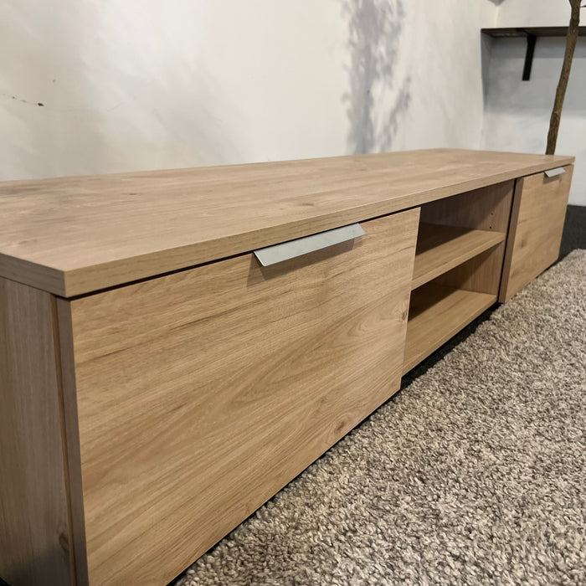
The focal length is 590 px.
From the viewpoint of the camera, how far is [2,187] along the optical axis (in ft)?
3.33

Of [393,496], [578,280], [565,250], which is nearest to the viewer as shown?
[393,496]

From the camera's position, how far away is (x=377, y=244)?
1.00 m

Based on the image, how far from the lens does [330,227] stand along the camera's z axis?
2.80 ft

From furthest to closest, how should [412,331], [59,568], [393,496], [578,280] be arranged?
[578,280], [412,331], [393,496], [59,568]

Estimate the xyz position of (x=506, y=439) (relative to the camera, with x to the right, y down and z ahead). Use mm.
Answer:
(402, 275, 1113)

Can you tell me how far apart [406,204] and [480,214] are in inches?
31.6

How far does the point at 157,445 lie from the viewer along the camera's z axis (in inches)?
25.8

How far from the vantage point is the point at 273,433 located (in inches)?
33.4

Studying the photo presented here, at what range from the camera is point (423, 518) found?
895mm

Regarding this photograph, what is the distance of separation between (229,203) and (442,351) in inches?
32.2

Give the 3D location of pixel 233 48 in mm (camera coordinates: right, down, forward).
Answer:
(-175, -713, 1729)

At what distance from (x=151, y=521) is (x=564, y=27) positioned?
3.59m

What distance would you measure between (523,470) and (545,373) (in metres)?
0.44

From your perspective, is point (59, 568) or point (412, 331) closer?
point (59, 568)

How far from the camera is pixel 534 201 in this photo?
6.04 feet

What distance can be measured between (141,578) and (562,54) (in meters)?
3.83

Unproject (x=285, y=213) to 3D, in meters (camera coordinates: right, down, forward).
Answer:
(-0.01, -0.11, 0.83)

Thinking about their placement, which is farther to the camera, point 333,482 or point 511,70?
point 511,70

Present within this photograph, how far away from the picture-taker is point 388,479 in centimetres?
99

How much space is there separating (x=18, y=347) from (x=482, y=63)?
367 cm

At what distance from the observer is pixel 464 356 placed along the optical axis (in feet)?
4.85

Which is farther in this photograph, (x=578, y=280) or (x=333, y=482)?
(x=578, y=280)
